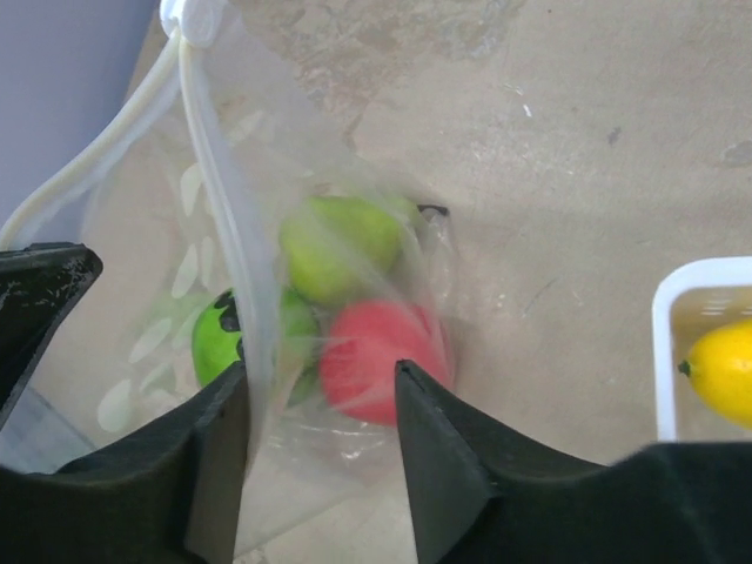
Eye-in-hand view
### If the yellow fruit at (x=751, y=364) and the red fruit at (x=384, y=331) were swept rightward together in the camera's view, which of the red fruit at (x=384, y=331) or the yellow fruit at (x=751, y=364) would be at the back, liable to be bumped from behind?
The red fruit.

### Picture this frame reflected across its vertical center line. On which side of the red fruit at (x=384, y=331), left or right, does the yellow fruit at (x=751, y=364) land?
Left.

